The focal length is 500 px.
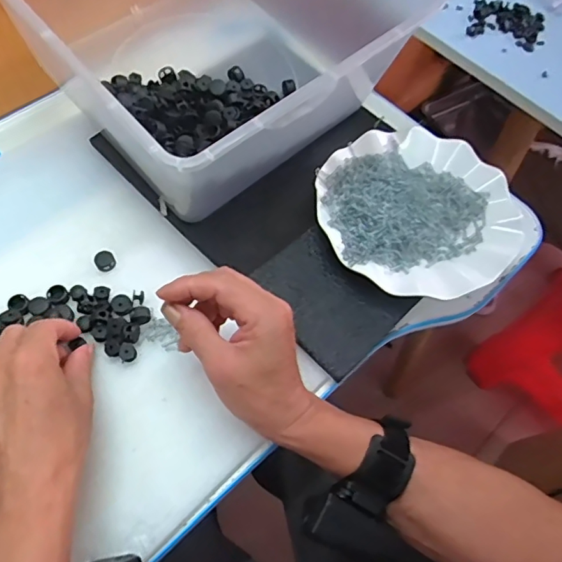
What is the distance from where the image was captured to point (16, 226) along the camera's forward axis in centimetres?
45.5

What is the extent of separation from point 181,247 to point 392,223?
19.4cm

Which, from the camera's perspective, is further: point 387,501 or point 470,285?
point 470,285

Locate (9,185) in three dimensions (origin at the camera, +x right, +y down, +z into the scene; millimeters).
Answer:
(-257, -90, 475)

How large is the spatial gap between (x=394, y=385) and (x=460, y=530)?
81.1cm

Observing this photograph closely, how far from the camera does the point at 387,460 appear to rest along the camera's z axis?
1.157 feet

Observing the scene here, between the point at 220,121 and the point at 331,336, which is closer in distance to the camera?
the point at 331,336

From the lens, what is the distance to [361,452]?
13.97 inches

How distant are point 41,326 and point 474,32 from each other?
52.1 centimetres

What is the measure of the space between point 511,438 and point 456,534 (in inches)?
35.18

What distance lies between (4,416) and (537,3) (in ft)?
2.203

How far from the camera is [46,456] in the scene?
1.018ft

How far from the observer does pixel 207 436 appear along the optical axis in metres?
0.393

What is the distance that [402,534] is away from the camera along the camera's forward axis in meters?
0.375

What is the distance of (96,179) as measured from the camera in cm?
49.0

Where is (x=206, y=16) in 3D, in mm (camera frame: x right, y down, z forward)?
(-86, -307, 582)

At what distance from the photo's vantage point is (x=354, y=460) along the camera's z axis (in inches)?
13.97

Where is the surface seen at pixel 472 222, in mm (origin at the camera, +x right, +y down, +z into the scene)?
(180, -55, 471)

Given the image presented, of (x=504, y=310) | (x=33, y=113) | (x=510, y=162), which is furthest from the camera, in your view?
(x=504, y=310)

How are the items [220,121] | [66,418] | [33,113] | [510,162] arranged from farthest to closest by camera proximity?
[510,162] → [33,113] → [220,121] → [66,418]

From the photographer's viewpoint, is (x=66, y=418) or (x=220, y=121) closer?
(x=66, y=418)

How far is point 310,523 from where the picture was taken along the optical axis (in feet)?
1.145

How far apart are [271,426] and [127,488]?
120mm
